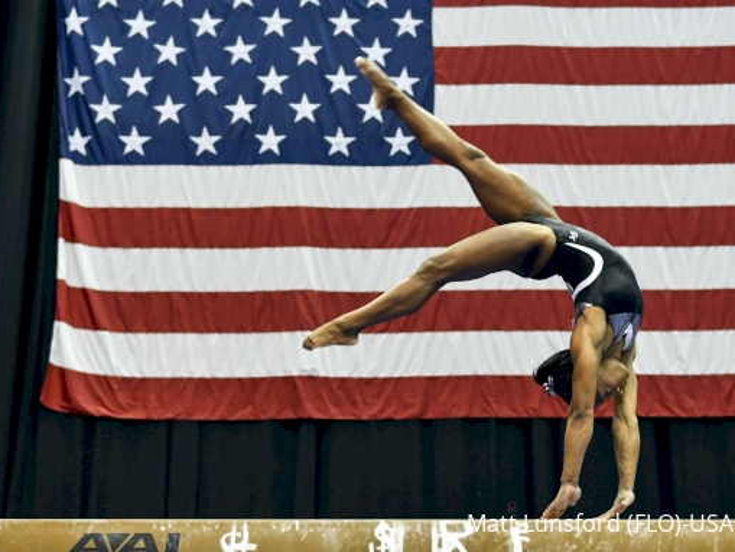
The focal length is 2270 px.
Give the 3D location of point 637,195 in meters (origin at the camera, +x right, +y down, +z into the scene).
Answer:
(1.98, -0.59, 16.63)

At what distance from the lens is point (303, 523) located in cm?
905

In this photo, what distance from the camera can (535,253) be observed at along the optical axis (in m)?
10.9

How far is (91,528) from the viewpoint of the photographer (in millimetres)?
8941

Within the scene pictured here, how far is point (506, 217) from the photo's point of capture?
11310mm

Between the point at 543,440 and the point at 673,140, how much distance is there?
241 centimetres

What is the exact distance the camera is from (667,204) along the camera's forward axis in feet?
54.5

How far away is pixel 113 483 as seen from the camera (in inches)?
647

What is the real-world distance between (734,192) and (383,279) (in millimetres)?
2673

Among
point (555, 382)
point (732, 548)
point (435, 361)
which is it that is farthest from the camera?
point (435, 361)

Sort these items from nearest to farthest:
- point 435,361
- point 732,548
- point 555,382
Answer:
point 732,548
point 555,382
point 435,361

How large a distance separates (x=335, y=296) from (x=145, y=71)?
2.28 metres

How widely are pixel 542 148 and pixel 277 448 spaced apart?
2.94 metres

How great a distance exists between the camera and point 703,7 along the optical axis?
1721 cm

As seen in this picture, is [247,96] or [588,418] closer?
[588,418]

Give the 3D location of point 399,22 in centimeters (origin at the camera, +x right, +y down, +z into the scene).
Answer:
(24, -190, 1705)

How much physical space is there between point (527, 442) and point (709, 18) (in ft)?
11.5

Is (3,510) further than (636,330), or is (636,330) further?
(3,510)

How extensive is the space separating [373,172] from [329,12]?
4.40ft

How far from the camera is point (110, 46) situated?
17.0 meters

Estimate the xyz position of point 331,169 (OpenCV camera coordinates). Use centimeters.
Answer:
(-26, -78, 1668)

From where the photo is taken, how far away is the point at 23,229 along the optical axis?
1681 cm
